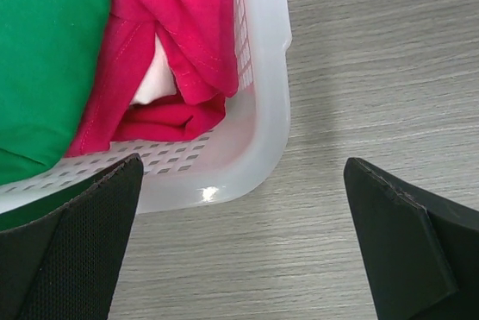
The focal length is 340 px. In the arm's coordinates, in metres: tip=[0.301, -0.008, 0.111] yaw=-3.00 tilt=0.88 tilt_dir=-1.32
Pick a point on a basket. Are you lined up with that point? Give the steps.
Basket: pixel (215, 167)
Where the gripper would land if lowered straight down: (246, 163)
Gap right in the image ≈ -0.012 m
Gap up in the image ≈ -0.002 m
Image right, in the arm's axes = (cos(yaw), sin(yaw)) = (cos(-3.00), sin(-3.00)) = (-0.990, -0.141)
Image up, in the arm's axes = (-sin(yaw), cos(yaw)) = (0.141, -0.990)
Move = gap right * image right + gap up * image up = -0.012 * (-0.990, -0.141) + (-0.002) * (0.141, -0.990) = (0.012, 0.004) m
New position = tip + move = (0.301, -0.008) + (0.012, 0.004) = (0.313, -0.004) m
Distance to move = sqrt(0.012^2 + 0.004^2) = 0.013 m
Lined up (within 0.02 m)? 0.013 < 0.02, so yes
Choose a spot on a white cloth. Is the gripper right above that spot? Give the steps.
White cloth: pixel (158, 83)
Where the gripper would land if lowered straight down: (246, 163)
Gap right in the image ≈ -0.058 m
Gap up in the image ≈ 0.041 m
Image right, in the arm's axes = (cos(yaw), sin(yaw)) = (cos(-3.00), sin(-3.00)) = (-0.990, -0.141)
Image up, in the arm's axes = (-sin(yaw), cos(yaw)) = (0.141, -0.990)
Move = gap right * image right + gap up * image up = -0.058 * (-0.990, -0.141) + 0.041 * (0.141, -0.990) = (0.063, -0.032) m
New position = tip + move = (0.301, -0.008) + (0.063, -0.032) = (0.364, -0.040) m
Distance to move = sqrt(0.063^2 + (-0.032)^2) = 0.071 m
Lined up (within 0.02 m)? 0.071 >= 0.02, so no
